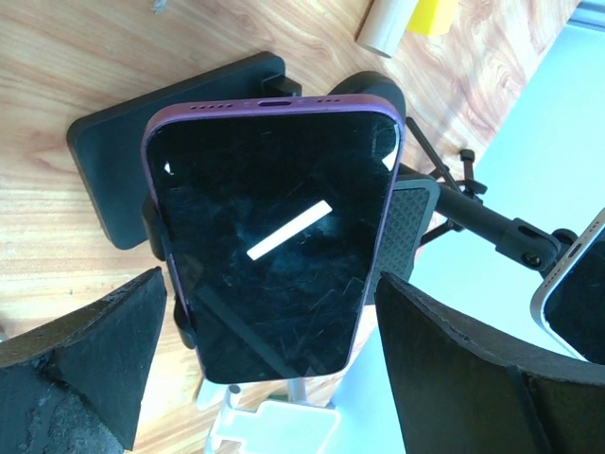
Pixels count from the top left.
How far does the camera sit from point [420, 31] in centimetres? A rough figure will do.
27 cm.
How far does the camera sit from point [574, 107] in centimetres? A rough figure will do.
59 cm.
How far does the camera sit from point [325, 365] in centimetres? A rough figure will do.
17 cm.
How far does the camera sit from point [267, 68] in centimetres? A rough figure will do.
21 cm.
